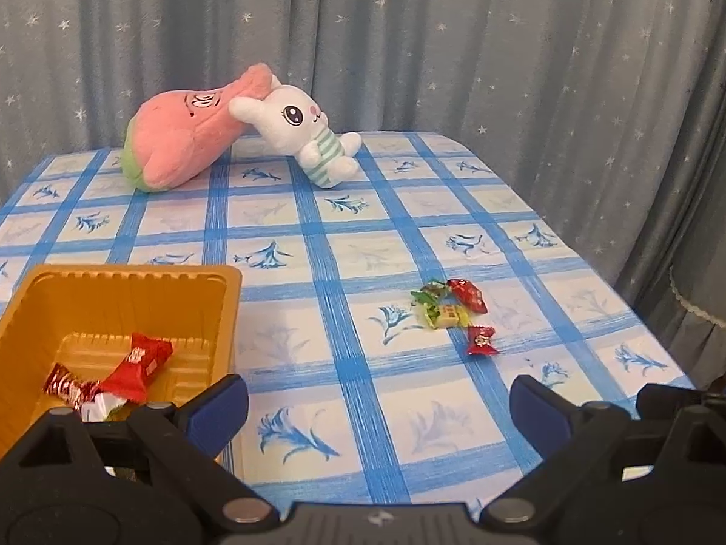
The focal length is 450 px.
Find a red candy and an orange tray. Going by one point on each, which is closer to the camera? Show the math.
Red candy: at (464, 290), depth ~ 46.2 cm
Orange tray: at (73, 315), depth ~ 35.4 cm
Comparison: 35.4 < 46.2
Closer: orange tray
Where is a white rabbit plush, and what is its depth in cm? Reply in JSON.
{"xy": [289, 120], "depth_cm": 55.2}
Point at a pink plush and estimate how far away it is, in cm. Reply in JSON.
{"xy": [178, 131], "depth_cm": 53.2}
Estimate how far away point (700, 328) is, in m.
1.161
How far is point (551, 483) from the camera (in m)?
0.066
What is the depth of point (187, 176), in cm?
57.7
